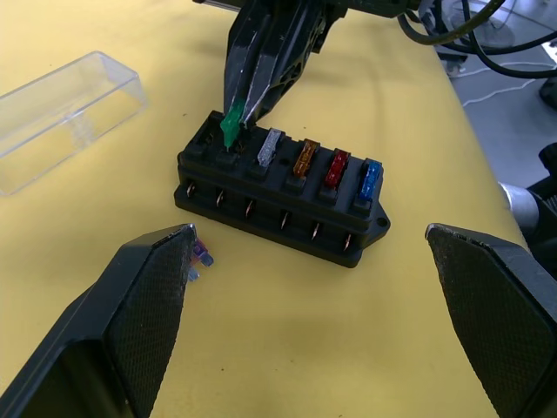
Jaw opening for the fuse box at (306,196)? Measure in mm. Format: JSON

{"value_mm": 51}

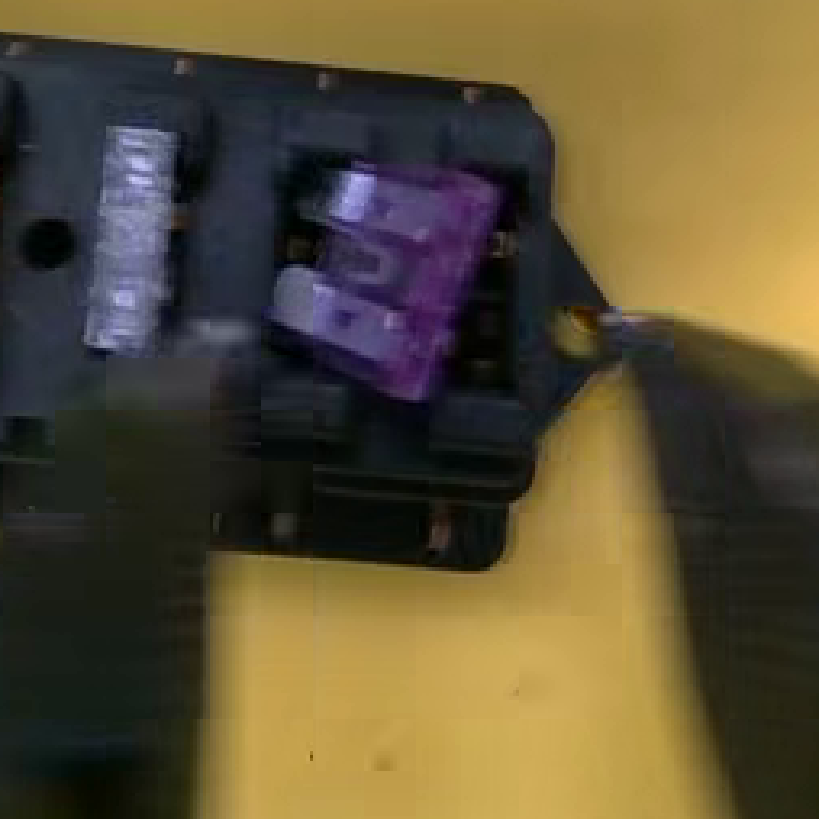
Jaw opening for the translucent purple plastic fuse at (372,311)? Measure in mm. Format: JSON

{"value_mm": 13}

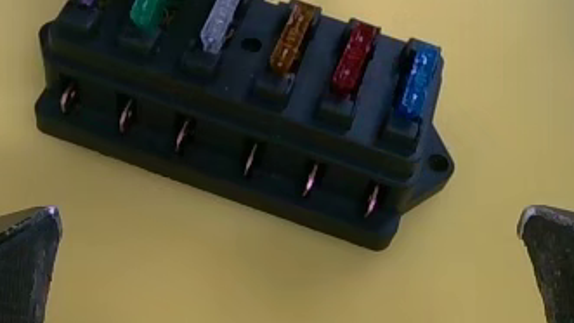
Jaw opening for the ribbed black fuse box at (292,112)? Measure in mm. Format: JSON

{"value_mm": 50}

